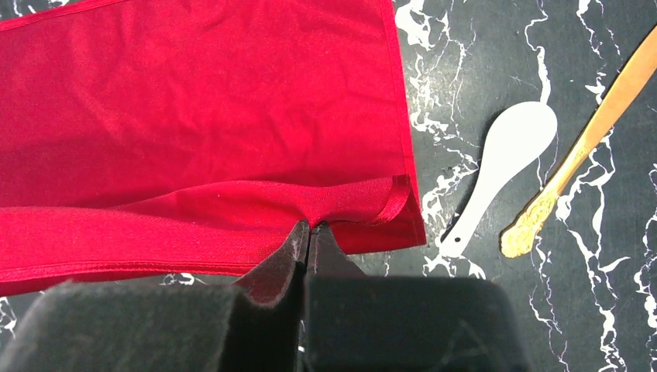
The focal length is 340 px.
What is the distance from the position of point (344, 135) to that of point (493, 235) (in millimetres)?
154

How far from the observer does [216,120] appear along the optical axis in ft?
0.98

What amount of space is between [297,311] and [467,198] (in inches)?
9.25

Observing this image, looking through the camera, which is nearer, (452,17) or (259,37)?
(452,17)

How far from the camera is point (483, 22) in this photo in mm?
256

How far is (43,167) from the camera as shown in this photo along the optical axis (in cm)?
32.9

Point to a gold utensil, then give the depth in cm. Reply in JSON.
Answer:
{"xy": [589, 143], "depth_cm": 26.0}

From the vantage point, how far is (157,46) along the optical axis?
29.3 cm

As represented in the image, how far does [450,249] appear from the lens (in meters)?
0.29

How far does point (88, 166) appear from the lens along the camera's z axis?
0.32 metres

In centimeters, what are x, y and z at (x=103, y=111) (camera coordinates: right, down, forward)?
(-21.0, -7.2, 31.0)

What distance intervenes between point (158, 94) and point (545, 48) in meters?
0.32

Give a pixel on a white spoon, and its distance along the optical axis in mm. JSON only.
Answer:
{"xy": [503, 167], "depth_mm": 265}

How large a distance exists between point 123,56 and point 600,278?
1.498 feet

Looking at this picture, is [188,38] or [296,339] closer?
[296,339]

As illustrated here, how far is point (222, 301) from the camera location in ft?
0.12

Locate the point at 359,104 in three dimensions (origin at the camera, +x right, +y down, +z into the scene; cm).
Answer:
(2.5, -7.1, 27.9)

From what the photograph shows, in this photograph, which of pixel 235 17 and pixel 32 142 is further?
pixel 32 142

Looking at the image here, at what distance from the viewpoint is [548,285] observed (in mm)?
287
